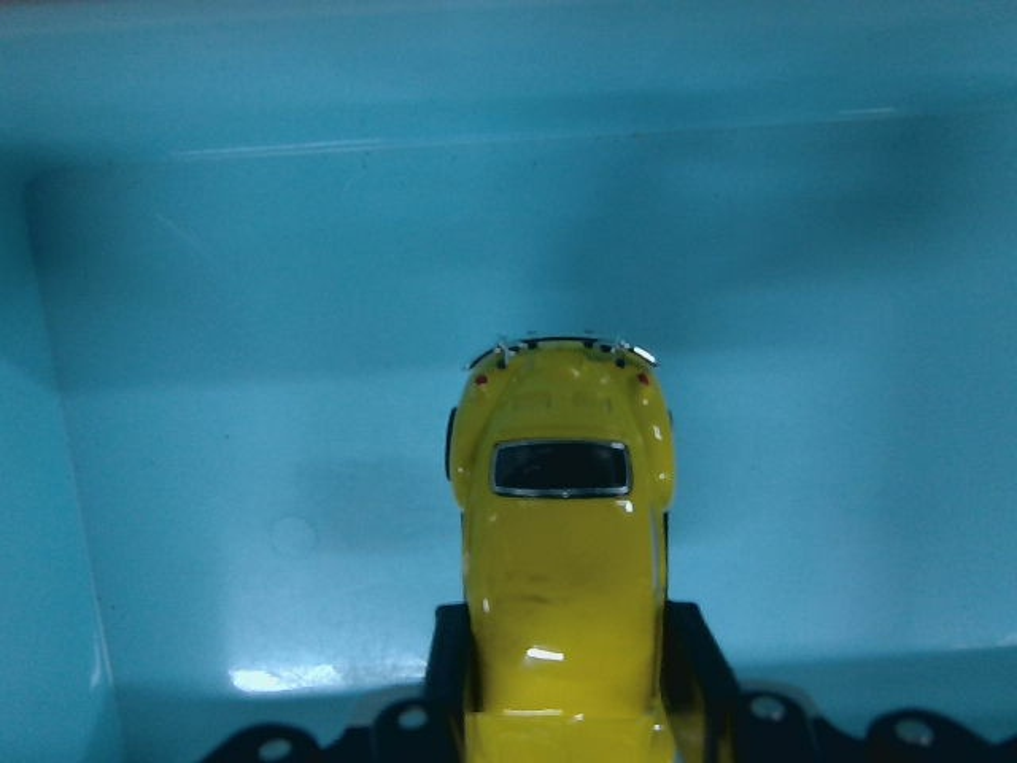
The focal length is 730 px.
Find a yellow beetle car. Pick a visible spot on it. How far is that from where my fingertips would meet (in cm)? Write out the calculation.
Where the fingertips would meet: at (567, 652), depth: about 16.0 cm
Yellow beetle car: at (560, 449), depth: about 14.1 cm
Ahead = object depth - fingertip depth = 14.1 - 16.0 = -1.9 cm
Right of the fingertips: about -0.3 cm
Down from the fingertips: about -4.6 cm
Total distance = sqrt(ahead^2 + right^2 + down^2) = sqrt((-1.9)^2 + (-0.3)^2 + (-4.6)^2) = 5.0 cm
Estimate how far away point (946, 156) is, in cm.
20.1
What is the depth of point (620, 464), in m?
0.140
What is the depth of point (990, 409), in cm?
21.3
